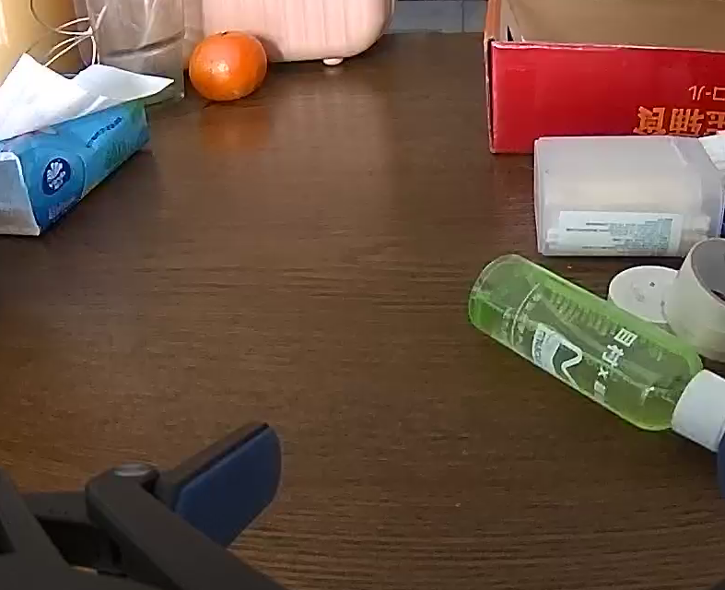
At what distance from the camera does the surface at (x=558, y=122) appear?
(A) 23.8 centimetres
(B) 38.2 centimetres
=> (B) 38.2 centimetres
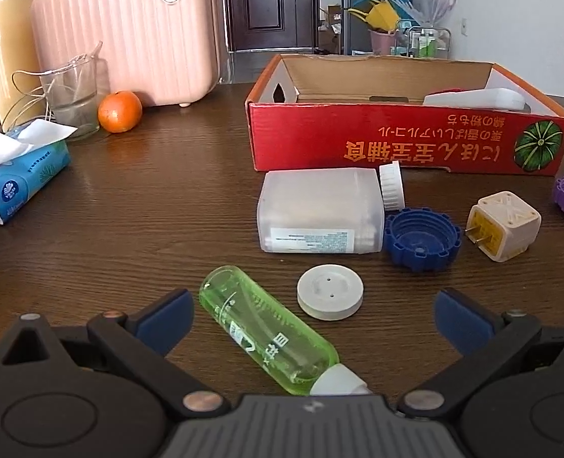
At what distance from the camera does the surface at (x=407, y=316) appear?
(A) 39.5 centimetres
(B) 11.8 centimetres
(C) 6.4 centimetres
(D) 21.6 centimetres
=> (D) 21.6 centimetres
